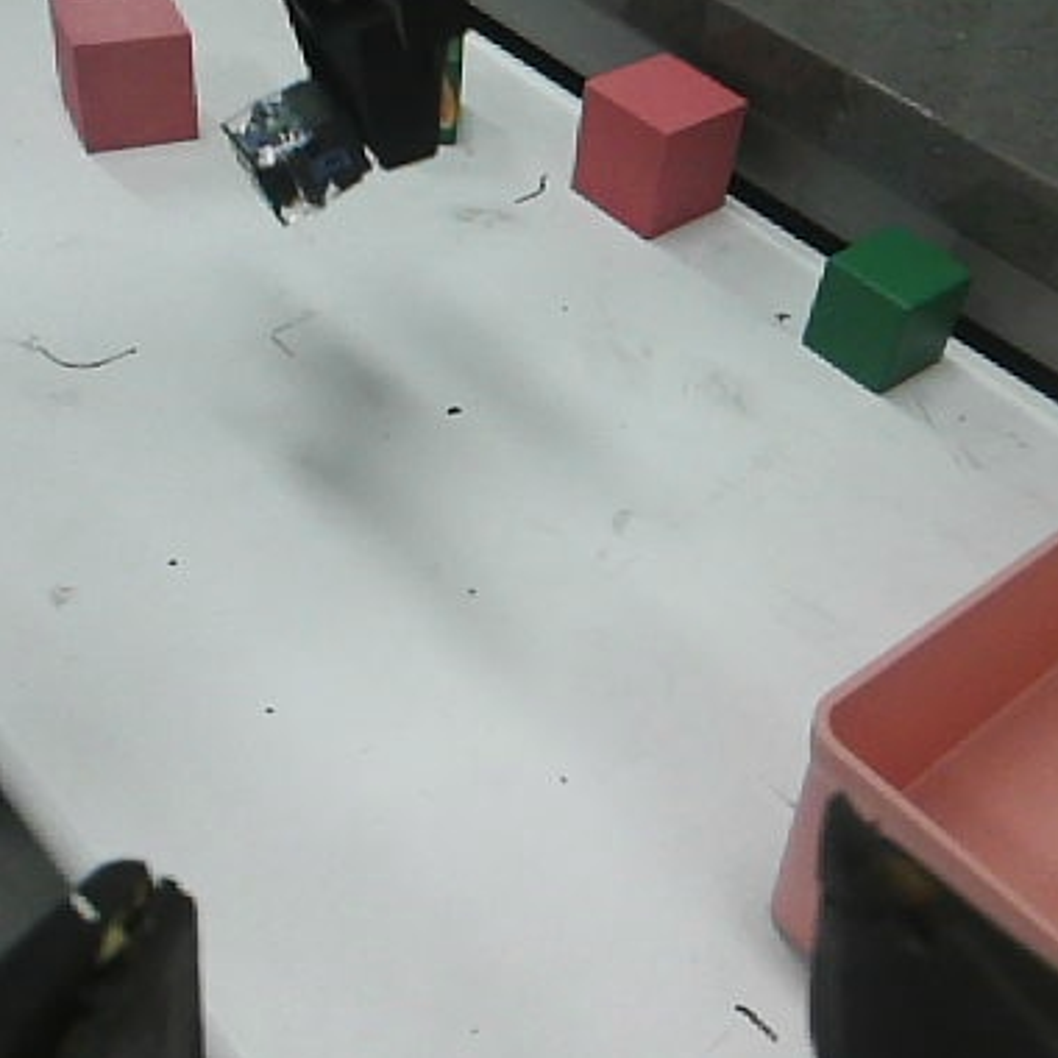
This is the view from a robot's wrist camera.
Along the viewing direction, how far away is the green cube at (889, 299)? 60.9 centimeters
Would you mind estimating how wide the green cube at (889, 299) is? 6.3 centimeters
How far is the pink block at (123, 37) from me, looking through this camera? 68.5 centimeters
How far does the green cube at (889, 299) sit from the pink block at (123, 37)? 39.3 centimeters
